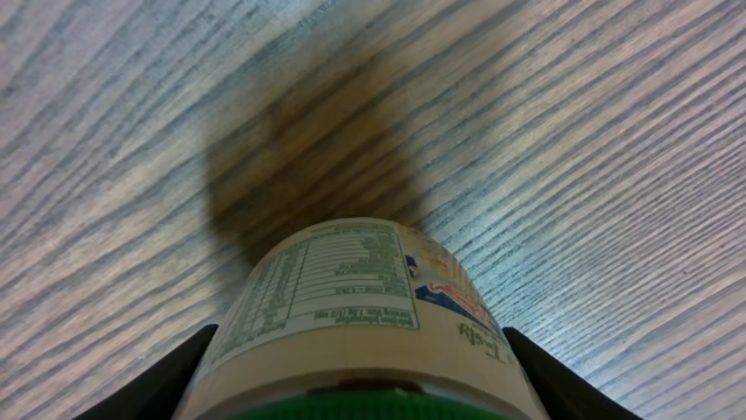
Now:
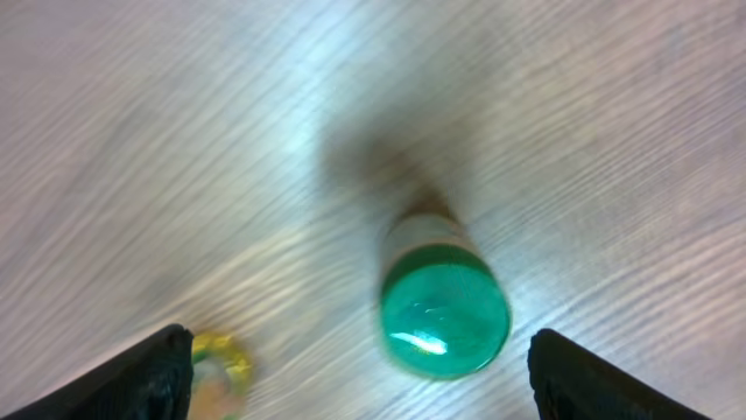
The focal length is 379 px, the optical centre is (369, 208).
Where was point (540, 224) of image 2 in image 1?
[583, 201]
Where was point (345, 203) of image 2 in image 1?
[149, 185]
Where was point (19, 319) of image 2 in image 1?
out of view
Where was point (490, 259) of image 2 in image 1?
[481, 278]
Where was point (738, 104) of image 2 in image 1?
out of view
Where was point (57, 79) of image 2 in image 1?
out of view
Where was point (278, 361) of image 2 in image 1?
out of view
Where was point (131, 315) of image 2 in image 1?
out of view
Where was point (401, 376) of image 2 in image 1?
out of view
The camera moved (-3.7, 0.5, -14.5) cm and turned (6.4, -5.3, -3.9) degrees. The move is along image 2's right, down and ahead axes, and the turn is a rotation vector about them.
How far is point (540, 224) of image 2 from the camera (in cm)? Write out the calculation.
Match in image 1: (583, 201)
Lens distortion: small
Without the rotation = (583, 201) rotated by (-6.4, 5.3, 3.9) degrees = (632, 261)
Shift in x = 632 - 540 = 92 px
Pixels from centre = 632 - 369 = 263 px
Depth = (focal length · move right - pixels from centre · move ahead) / shift = (379 · (-3.7) - 263 · (-14.5)) / 92 = (-1402.3 - (-3813.5)) / 92 = 2411.2 / 92 = 26.2 cm
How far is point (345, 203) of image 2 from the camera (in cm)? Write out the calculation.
Match in image 1: (149, 185)
Lens distortion: small
Without the rotation = (149, 185) rotated by (-6.4, 5.3, 3.9) degrees = (195, 214)
Shift in x = 195 - 345 = -150 px
Pixels from centre = 195 - 369 = -174 px
Depth = (focal length · move right - pixels from centre · move ahead) / shift = (379 · (-3.7) - (-174) · (-14.5)) / (-150) = (-1402.3 - 2523) / (-150) = -3925.3 / (-150) = 26.2 cm
